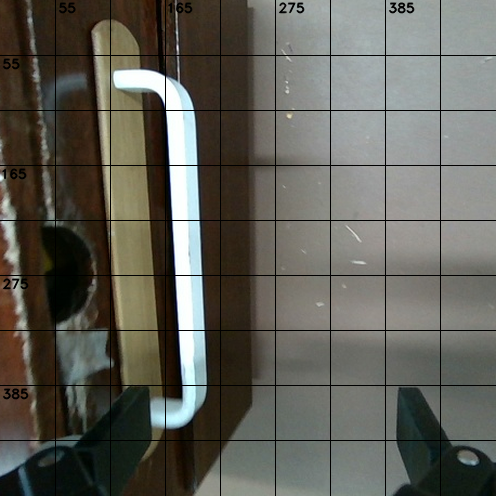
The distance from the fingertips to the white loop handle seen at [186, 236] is 78 millimetres.
